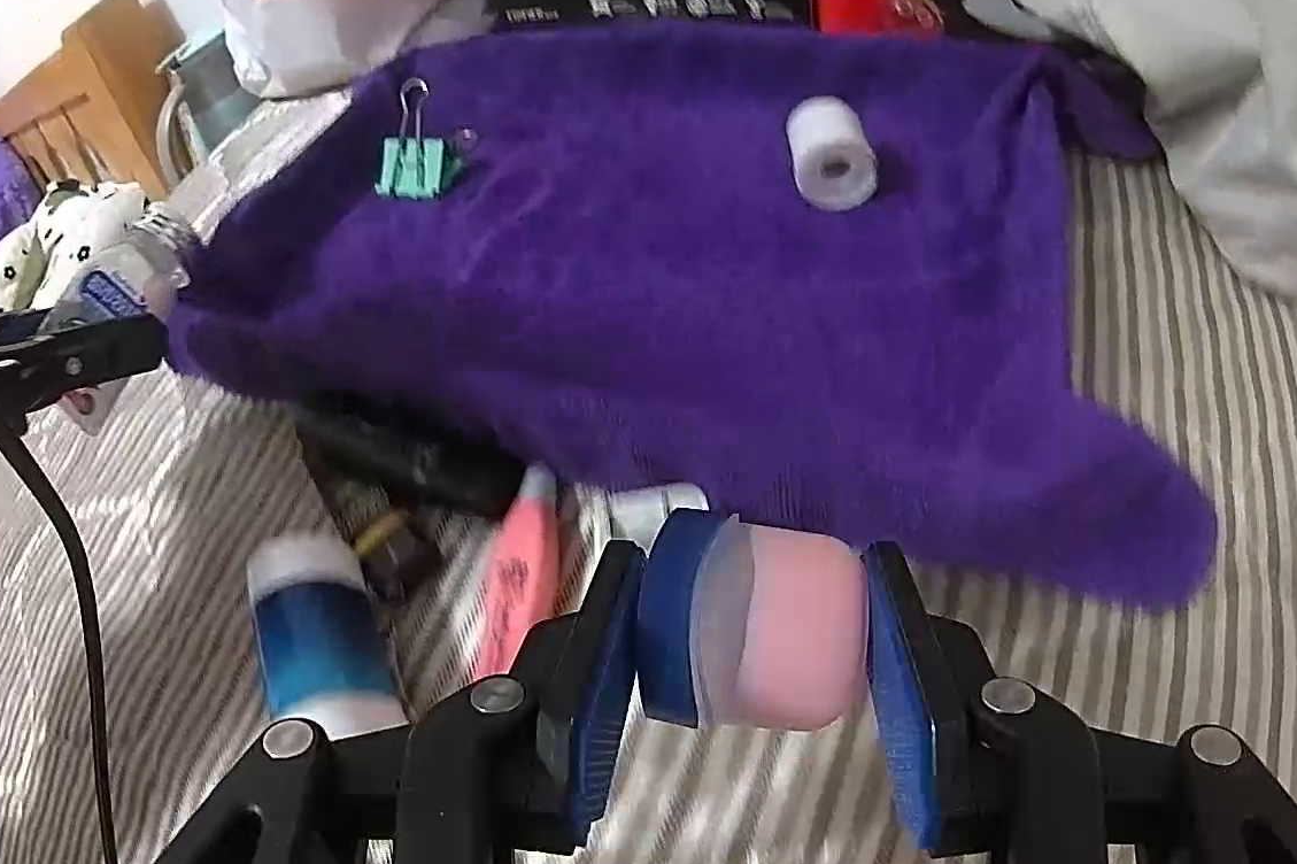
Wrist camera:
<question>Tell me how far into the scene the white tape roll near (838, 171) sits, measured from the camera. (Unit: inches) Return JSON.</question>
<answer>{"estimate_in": 9.5}</answer>
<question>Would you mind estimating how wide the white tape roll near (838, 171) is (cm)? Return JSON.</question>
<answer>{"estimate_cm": 2.7}</answer>
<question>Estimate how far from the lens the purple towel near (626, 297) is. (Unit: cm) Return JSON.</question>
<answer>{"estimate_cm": 23.2}</answer>
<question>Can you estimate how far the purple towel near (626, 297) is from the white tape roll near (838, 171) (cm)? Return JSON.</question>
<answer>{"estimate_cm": 8.6}</answer>
